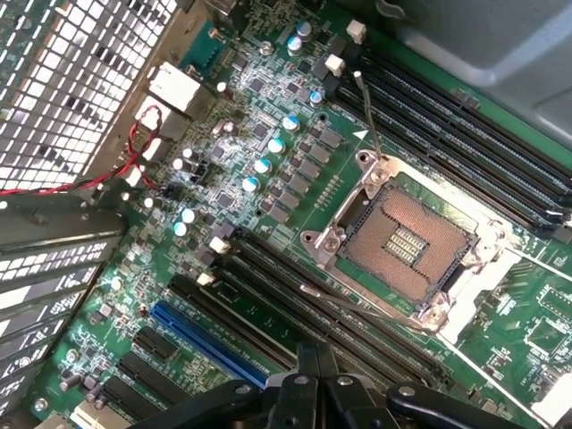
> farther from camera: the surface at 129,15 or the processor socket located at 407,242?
The processor socket located at 407,242
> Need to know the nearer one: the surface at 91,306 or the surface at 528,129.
The surface at 528,129
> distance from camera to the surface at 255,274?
21.1 cm
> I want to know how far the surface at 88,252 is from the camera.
19.5 cm
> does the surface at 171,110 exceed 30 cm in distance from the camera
No
